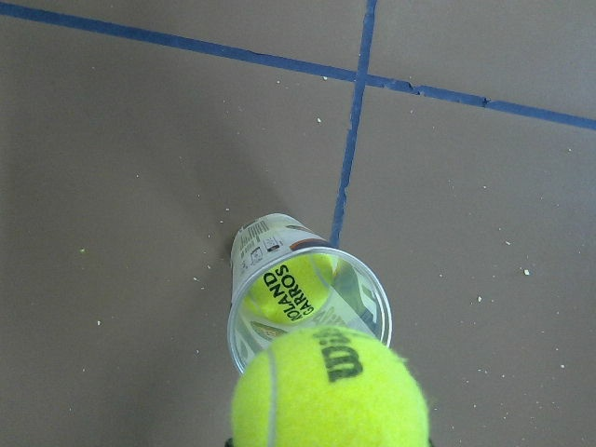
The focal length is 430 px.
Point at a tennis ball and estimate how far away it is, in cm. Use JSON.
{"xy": [326, 386], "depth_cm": 11.3}
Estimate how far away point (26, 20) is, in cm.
35.1
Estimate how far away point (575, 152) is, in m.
0.44
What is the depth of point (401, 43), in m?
0.40
